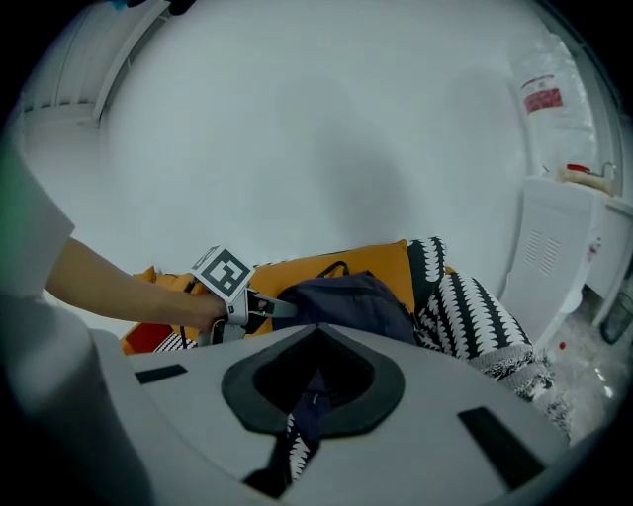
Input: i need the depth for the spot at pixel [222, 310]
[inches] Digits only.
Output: 7.5
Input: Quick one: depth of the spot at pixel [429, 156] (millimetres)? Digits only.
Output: 339
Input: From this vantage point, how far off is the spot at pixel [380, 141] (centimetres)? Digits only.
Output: 35.7
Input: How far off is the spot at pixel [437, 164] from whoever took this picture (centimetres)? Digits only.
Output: 34.2
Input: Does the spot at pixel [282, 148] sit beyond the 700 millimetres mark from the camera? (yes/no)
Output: No.
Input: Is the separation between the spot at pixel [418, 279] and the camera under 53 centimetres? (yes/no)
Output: Yes.
